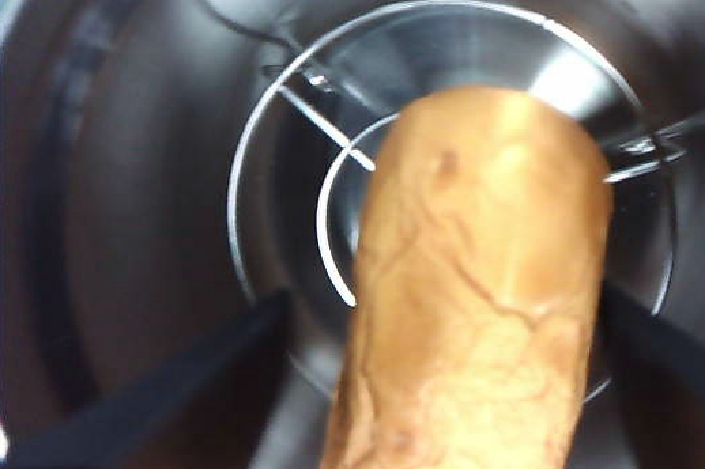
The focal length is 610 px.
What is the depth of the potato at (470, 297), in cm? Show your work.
True size ≈ 4.3 cm
Opposite edges: (356, 278), (596, 319)
Apparent size = √((596 − 356)² + (319 − 278)²) = 243 px
Depth = focal length × true size / apparent size = 610 × 4.3 / 243 = 10.8 cm
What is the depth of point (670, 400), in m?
0.091
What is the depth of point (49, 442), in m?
0.072
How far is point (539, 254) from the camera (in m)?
0.101
